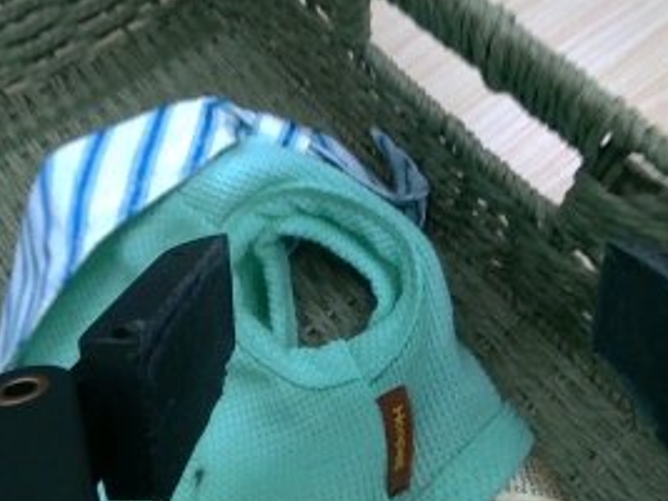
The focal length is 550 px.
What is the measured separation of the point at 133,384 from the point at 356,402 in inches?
4.52

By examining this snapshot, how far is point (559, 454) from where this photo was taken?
0.18m

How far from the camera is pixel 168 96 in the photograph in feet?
0.87

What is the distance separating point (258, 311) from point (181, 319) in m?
0.12

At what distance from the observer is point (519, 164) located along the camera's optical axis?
9.29 inches

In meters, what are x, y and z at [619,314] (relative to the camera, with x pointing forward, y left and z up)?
(0.090, -0.049, -0.011)

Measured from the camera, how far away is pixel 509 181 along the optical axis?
0.498 ft

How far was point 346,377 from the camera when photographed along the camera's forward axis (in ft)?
0.58

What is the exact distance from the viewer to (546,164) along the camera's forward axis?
234 mm

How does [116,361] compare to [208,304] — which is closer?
[116,361]

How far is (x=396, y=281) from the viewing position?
18.3cm

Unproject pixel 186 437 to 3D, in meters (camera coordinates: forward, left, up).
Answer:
(0.081, 0.021, -0.027)

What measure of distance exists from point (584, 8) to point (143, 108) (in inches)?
8.97

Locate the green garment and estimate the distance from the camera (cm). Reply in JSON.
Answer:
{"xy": [339, 434], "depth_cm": 17.1}

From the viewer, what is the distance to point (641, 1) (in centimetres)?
26.9

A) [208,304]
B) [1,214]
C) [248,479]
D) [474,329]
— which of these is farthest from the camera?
[1,214]

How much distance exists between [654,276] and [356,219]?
4.31 inches

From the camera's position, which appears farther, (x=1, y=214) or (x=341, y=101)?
(x=1, y=214)
